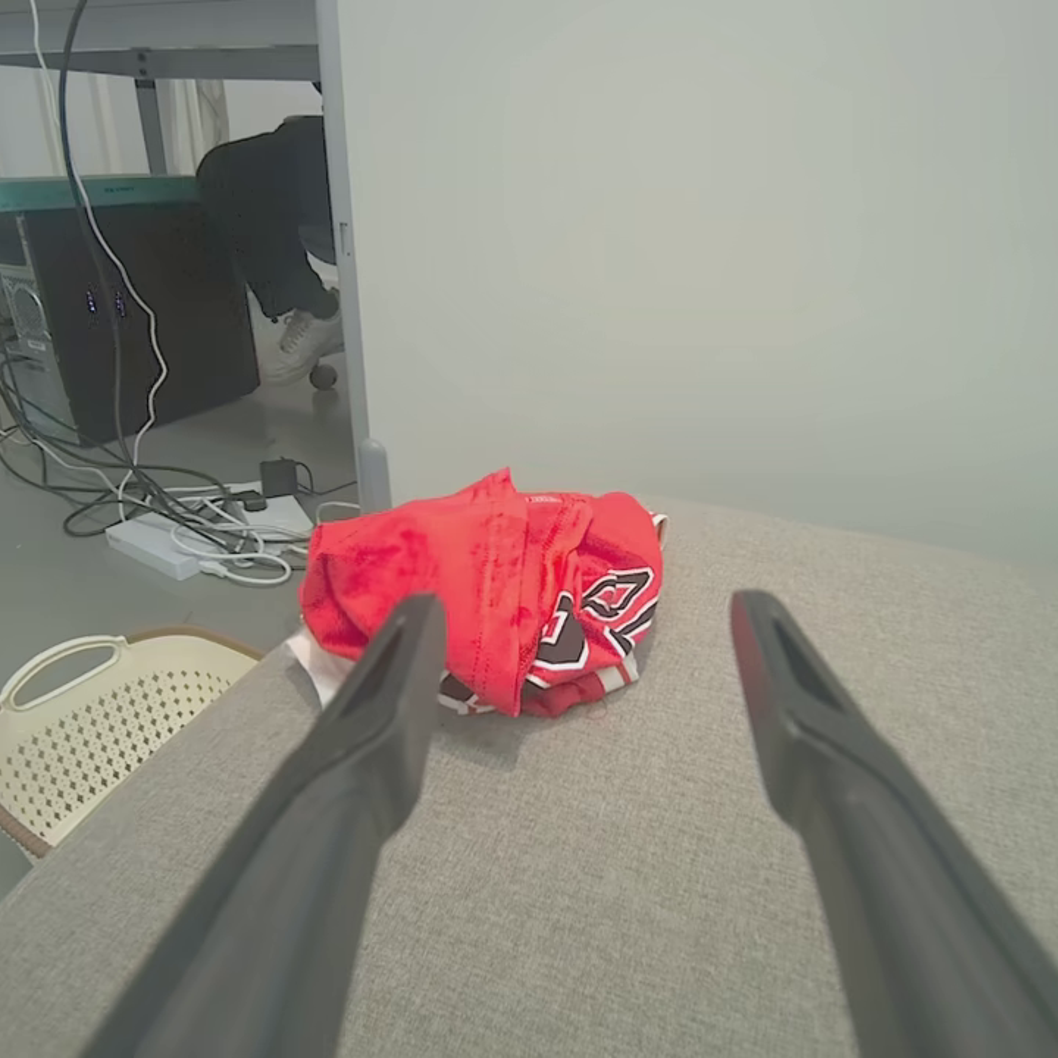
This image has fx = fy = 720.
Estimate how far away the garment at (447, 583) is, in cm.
31.2
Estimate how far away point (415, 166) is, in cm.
80.0
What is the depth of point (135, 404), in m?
1.596
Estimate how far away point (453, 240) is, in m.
0.824
